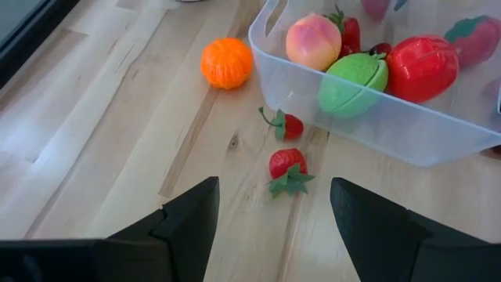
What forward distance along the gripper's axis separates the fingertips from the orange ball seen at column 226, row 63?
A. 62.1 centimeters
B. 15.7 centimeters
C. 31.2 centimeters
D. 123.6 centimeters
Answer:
B. 15.7 centimeters
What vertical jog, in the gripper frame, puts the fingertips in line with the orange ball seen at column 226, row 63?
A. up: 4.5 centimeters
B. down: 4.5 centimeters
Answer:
A. up: 4.5 centimeters
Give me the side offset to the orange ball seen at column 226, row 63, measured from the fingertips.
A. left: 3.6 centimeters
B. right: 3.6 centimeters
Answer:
A. left: 3.6 centimeters
